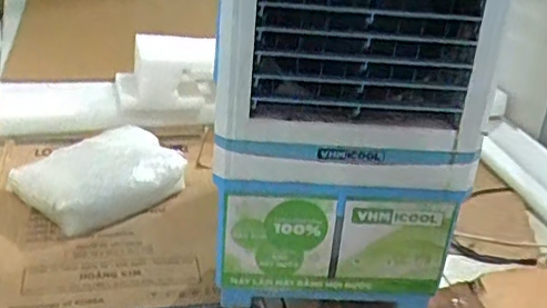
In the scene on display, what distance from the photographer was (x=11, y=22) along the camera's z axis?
271.0cm

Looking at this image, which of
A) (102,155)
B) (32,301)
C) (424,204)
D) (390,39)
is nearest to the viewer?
(390,39)

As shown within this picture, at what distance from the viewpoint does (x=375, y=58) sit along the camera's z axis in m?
1.092

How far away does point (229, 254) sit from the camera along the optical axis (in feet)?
4.064

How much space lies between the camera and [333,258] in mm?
1257

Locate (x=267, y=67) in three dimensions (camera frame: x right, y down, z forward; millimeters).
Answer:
(-9, -137, 1063)

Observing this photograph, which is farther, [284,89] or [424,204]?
[424,204]

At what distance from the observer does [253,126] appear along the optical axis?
111.1 centimetres

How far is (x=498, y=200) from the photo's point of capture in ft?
6.092

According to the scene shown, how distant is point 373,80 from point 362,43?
2.97 inches

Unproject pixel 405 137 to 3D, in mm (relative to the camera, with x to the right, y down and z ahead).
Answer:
(225, -28, 1146)

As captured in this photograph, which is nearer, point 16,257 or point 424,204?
point 424,204

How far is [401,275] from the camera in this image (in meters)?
1.278

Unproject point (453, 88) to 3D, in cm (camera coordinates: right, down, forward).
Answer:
(30.1, -10.9, 112.3)

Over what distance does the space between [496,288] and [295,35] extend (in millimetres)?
839

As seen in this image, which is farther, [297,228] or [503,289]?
[503,289]

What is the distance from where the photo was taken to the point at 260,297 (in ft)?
4.356

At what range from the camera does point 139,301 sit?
4.588ft

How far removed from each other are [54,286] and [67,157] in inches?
14.09

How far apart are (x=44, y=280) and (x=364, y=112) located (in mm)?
787

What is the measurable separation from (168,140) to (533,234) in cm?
107.7

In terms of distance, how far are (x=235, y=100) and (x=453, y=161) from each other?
15.54 inches

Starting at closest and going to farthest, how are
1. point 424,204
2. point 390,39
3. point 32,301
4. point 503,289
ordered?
1. point 390,39
2. point 424,204
3. point 32,301
4. point 503,289
